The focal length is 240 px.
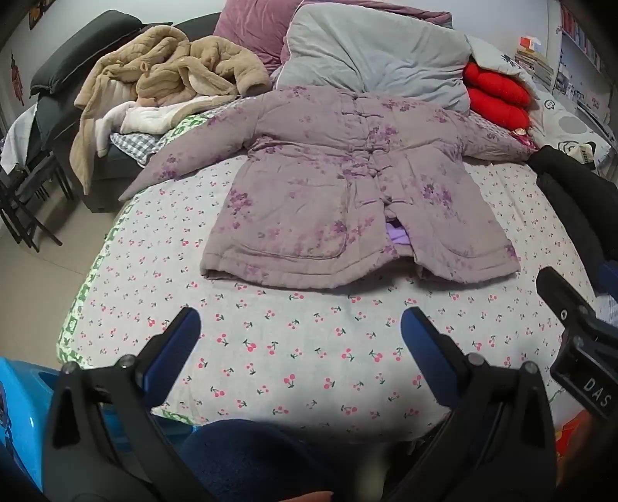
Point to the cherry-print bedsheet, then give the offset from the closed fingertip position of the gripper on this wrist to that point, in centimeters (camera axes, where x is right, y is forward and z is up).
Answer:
(294,348), offset (-0.6, 15.0, -9.6)

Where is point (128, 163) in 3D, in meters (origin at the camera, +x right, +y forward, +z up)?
(-0.619, 0.663, 0.291)

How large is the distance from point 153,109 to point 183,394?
0.921 metres

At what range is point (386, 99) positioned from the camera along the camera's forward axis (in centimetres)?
55.9

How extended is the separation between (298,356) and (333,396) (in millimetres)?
68

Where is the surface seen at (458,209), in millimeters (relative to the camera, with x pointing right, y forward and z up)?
(298, 370, 64)

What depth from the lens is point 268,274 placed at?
1.050 ft

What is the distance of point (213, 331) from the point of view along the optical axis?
290mm

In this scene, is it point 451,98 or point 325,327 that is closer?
point 325,327

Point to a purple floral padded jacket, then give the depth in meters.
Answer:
[348,185], 0.415 meters

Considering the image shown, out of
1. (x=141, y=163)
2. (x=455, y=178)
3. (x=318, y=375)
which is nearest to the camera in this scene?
(x=318, y=375)

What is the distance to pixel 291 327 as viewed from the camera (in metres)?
0.296

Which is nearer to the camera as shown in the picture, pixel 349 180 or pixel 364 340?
pixel 364 340

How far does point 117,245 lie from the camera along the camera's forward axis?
384 millimetres

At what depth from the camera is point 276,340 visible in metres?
0.287

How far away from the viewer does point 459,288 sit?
307 mm

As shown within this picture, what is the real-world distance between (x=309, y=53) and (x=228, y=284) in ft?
2.787

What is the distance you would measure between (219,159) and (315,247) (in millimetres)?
352

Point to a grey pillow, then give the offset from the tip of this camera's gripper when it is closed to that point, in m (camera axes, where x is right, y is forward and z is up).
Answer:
(371, 58), offset (0.264, 0.512, 0.714)

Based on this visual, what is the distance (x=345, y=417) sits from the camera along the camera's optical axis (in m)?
0.222
